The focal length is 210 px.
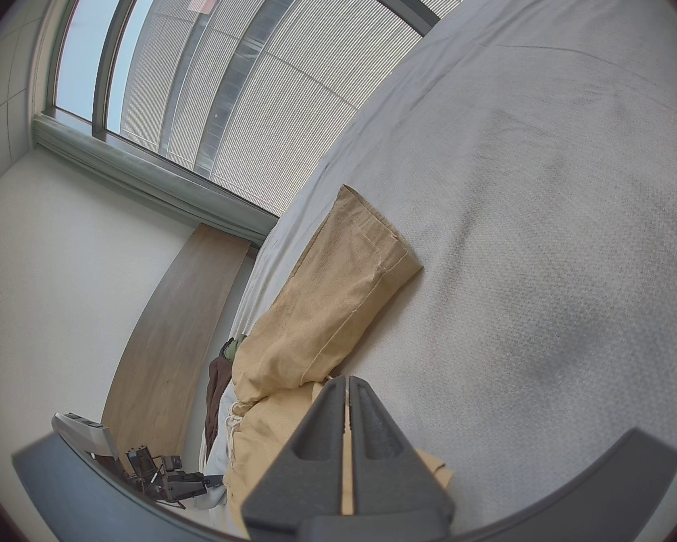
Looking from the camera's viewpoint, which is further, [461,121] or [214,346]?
[214,346]

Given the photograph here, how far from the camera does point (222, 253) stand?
1251 millimetres

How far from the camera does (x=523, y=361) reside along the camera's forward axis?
2.55 inches

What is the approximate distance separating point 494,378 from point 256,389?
30.9 cm

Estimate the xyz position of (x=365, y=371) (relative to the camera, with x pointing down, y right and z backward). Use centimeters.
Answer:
(7.6, 2.0, -14.8)

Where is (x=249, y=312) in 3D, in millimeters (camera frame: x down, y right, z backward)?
(146, -313, -697)

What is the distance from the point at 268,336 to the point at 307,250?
16.7 cm

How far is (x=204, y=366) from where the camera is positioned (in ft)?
2.807

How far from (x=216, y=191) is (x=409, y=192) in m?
1.409

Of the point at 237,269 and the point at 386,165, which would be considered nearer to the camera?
the point at 386,165

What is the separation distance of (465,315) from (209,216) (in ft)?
4.895

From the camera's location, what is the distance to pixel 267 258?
2.994 feet

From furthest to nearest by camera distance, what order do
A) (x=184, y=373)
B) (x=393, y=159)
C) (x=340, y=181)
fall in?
(x=184, y=373)
(x=340, y=181)
(x=393, y=159)

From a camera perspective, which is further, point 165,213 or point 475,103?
point 165,213

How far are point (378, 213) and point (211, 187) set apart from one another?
1.410 metres

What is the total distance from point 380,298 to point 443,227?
0.068m

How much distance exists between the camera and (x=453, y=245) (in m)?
0.122

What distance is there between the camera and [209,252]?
1200 mm

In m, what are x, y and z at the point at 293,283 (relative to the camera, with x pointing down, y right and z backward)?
(0.021, -0.078, -0.358)

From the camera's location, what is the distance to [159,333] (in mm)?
811

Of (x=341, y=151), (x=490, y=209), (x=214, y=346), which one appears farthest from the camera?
(x=214, y=346)

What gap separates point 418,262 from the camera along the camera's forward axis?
5.50 inches

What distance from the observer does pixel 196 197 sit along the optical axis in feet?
3.620
